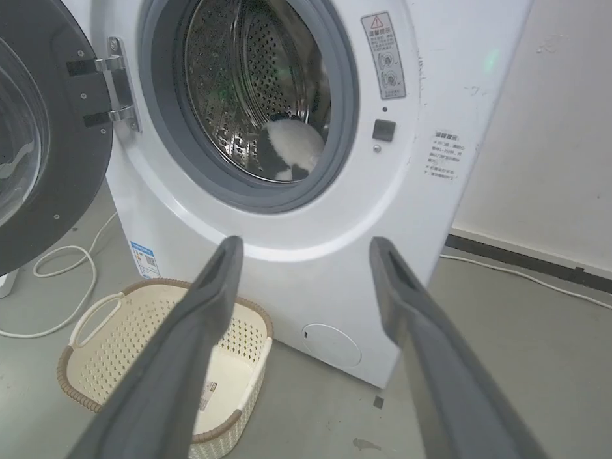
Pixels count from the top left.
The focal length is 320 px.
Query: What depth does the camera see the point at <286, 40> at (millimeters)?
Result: 707mm
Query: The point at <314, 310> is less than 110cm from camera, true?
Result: Yes
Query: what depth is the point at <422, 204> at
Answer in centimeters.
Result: 36cm
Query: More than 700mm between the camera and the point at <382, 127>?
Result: No
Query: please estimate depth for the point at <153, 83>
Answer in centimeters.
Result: 46cm
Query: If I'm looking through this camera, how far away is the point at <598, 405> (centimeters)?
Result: 59cm
